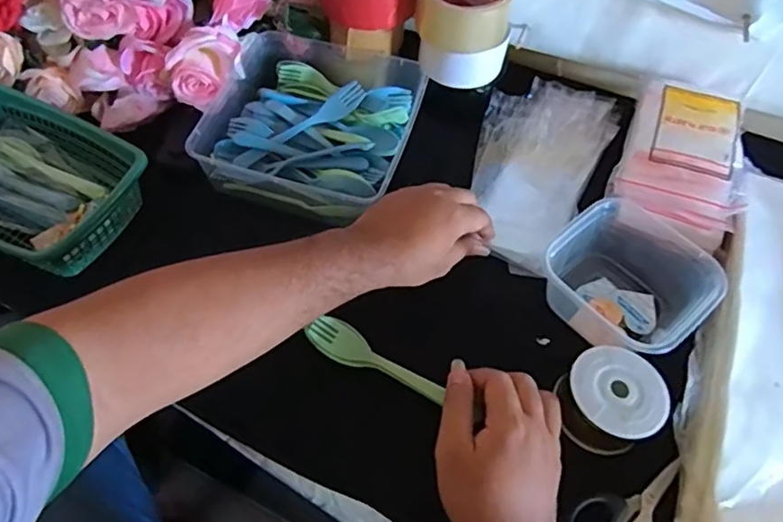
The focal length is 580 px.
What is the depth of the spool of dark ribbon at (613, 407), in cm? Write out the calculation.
Edges: (555, 394), (670, 395)
Real span ≈ 8.7 cm
Span in the image = sqrt((670 - 555)^2 + (395 - 394)^2) = 115 px
Distance = focal length * real span / span in the image = 580 * 8.7 / 115 = 43.9 cm
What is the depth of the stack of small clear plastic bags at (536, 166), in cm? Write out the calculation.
Edges: (598, 95), (511, 270)
Real span ≈ 20.0 cm
Span in the image = sqrt((598 - 511)^2 + (270 - 95)^2) = 195 px
Distance = focal length * real span / span in the image = 580 * 20.0 / 195 = 59.5 cm
